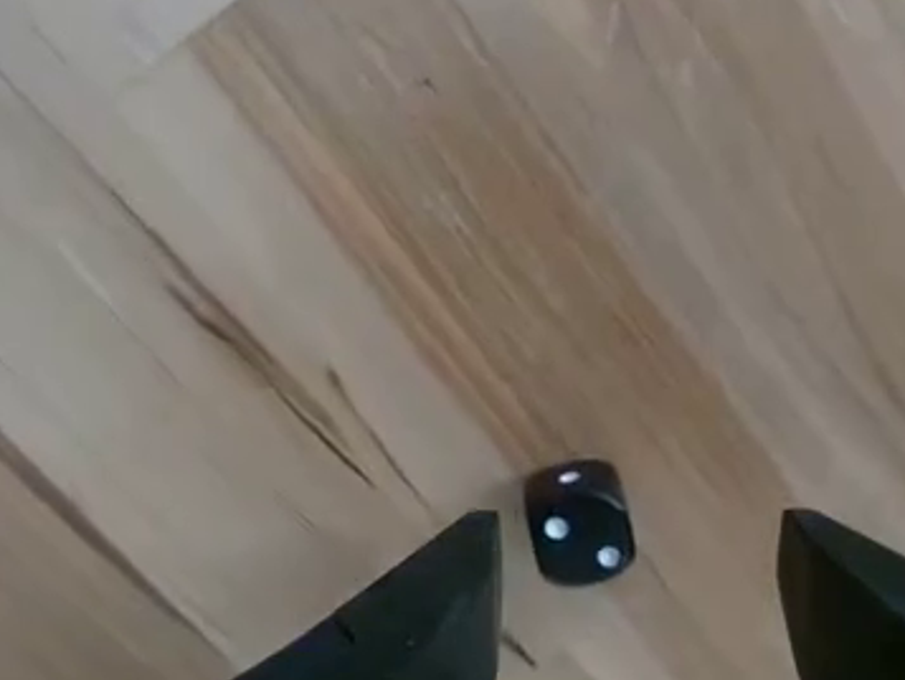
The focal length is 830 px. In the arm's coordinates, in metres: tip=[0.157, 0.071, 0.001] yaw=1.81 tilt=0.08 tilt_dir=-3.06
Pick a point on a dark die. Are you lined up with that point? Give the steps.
Dark die: pixel (579, 523)
Where the gripper would land: (642, 485)
Error right in the picture ≈ -0.009 m
Error up in the picture ≈ -0.001 m
Picture right, in the arm's axes = (cos(yaw), sin(yaw)) = (cos(1.81), sin(1.81)) = (-0.237, 0.972)
Picture up, in the arm's axes = (-sin(yaw), cos(yaw)) = (-0.972, -0.237)
Move = error right × picture right + error up × picture up = -0.009 × (-0.237, 0.972) + (-0.001) × (-0.972, -0.237) = (0.003, -0.009) m
Goal = tip + move = (0.157, 0.071) + (0.003, -0.009) = (0.160, 0.062) m
Distance to move = √(0.003² + (-0.009)²) = 0.009 m
Lined up (within 0.02 m)? 0.009 < 0.02, so yes
